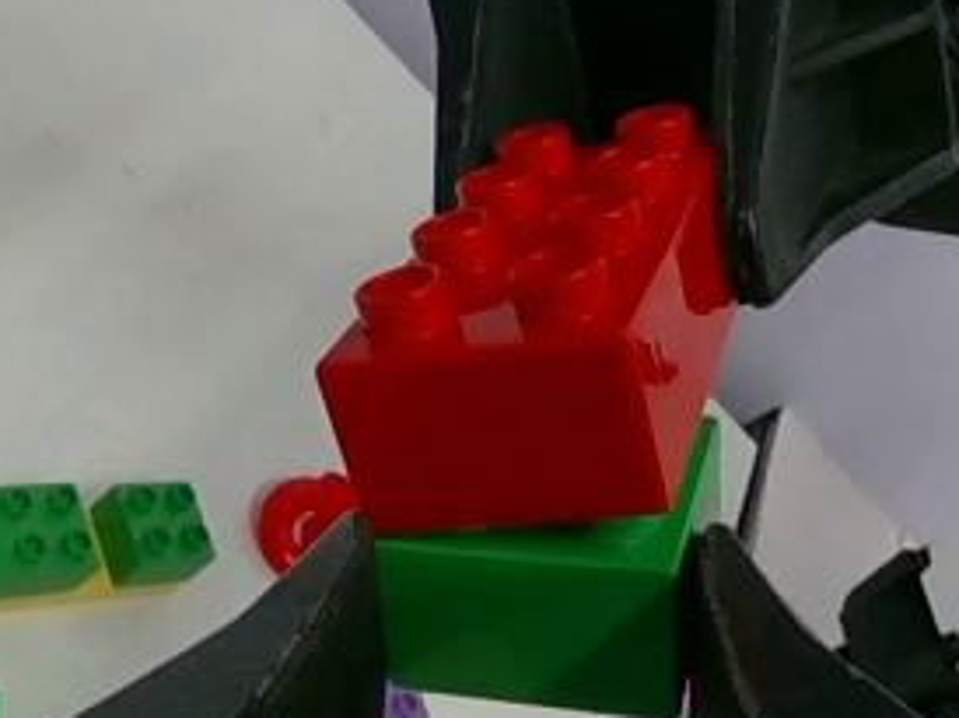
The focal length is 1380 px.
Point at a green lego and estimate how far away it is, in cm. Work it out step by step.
Position in the image: (540, 600)
Opposite edges: (387, 536), (679, 568)
Apparent size = √((679 − 387)² + (568 − 536)²) = 294 px
Physical size ≈ 2.9 cm
Distance = focal length × physical size ÷ apparent size = 1380 × 2.9 ÷ 294 = 13.6 cm
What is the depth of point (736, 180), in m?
0.163
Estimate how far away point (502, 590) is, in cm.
13.2
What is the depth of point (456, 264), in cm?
14.0
